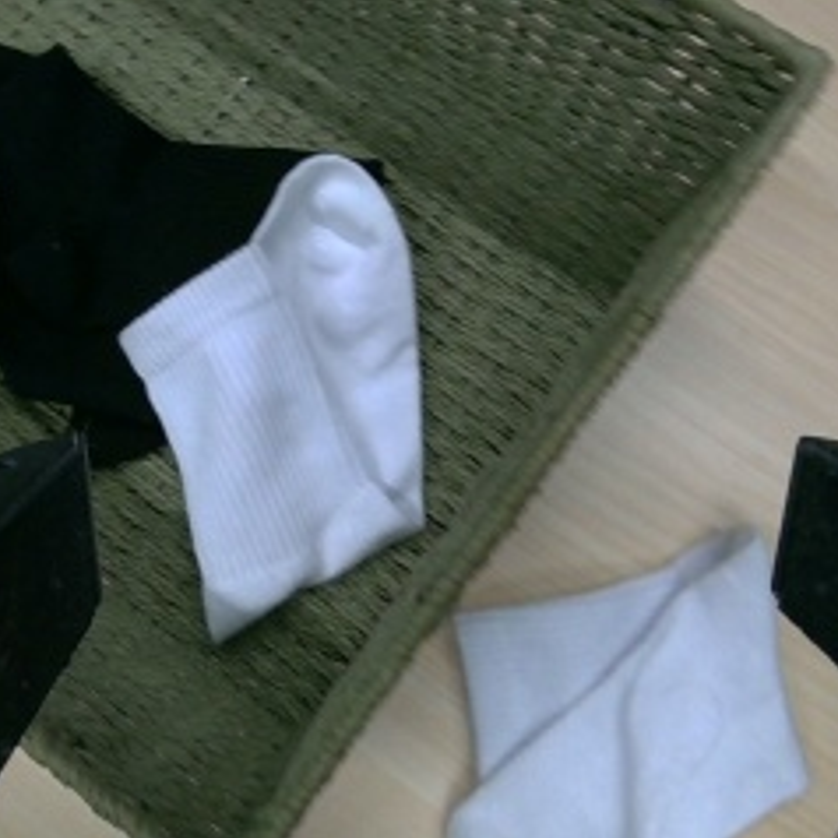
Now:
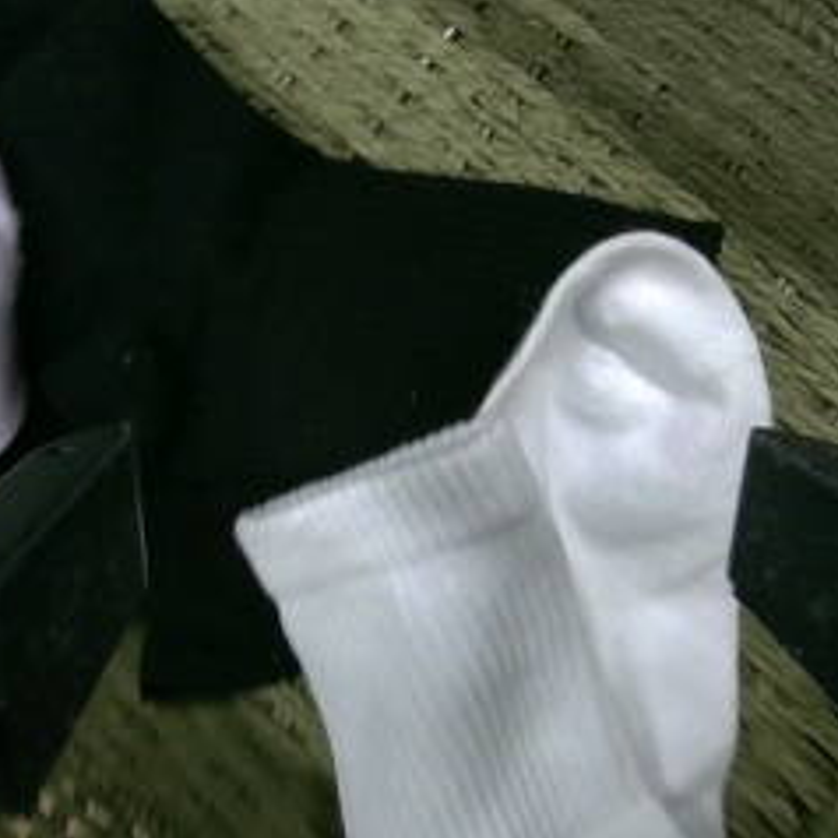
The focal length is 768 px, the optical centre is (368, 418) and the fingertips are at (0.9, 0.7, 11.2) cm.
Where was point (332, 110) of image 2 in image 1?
[179, 123]
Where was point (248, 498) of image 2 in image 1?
[125, 321]
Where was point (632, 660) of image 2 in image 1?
[359, 410]
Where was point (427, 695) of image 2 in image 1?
[229, 410]
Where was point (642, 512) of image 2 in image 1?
[354, 317]
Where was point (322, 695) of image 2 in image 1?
[171, 429]
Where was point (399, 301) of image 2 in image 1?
[214, 216]
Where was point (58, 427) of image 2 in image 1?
[16, 291]
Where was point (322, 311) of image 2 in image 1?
[170, 223]
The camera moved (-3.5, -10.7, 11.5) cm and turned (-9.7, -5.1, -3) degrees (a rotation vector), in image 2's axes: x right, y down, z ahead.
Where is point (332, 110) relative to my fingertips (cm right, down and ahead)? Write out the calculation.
Same point in image 1: (179, 123)
Lens distortion: small
Corrected for the turn = (179, 123) rotated by (9.7, 5.1, 3) degrees = (257, -40)
Shift in y = -40 − 110 = -150 px
Pixels from centre = -40 − 418 = -458 px
Depth = (focal length × move down − pixels from centre × move ahead) / shift = (768 × (-10.7) − (-458) × 11.5) / (-150) = (-8217.6 − (-5267)) / (-150) = -2950.6 / (-150) = 19.7 cm
Right of the camera = (x − centre x) × depth / focal length = (332 − 368) × 19.7 / 768 = -0.9 cm
Down from the camera = (y − centre y) × depth / focal length = (110 − 418) × 19.7 / 768 = -7.9 cm
Offset = (right, down, depth) − fingertips = (-0.9, -7.9, 19.7) − (0.9, 0.7, 11.2) = (-1.8, -8.6, 8.5) cm
Would closing now pinch that exact spot? no
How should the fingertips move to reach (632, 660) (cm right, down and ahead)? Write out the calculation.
Same point in image 1: (359, 410)
Lens distortion: small
Corrected for the turn = (359, 410) rotated by (9.7, 5.1, 3) degrees = (432, 280)
Shift in y = 280 − 660 = -380 px
Pixels from centre = 280 − 418 = -138 px
Depth = (focal length × move down − pixels from centre × move ahead) / shift = (768 × (-10.7) − (-138) × 11.5) / (-380) = (-8217.6 − (-1587)) / (-380) = -6630.6 / (-380) = 17.4 cm
Right of the camera = (x − centre x) × depth / focal length = (632 − 368) × 17.4 / 768 = 6.0 cm
Down from the camera = (y − centre y) × depth / focal length = (660 − 418) × 17.4 / 768 = 5.5 cm
Offset = (right, down, depth) − fingertips = (6.0, 5.5, 17.4) − (0.9, 0.7, 11.2) = (5.1, 4.8, 6.2) cm
Would closing now pinch that exact spot? no
